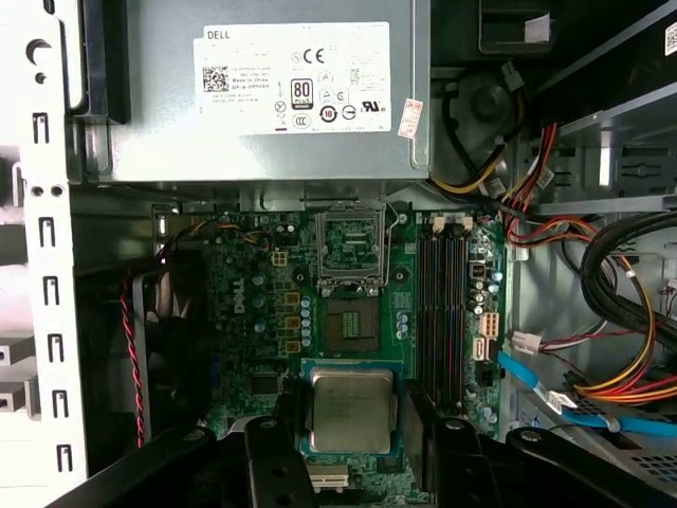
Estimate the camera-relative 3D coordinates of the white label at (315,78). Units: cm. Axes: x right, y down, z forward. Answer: [-0.8, -7.3, 16.7]
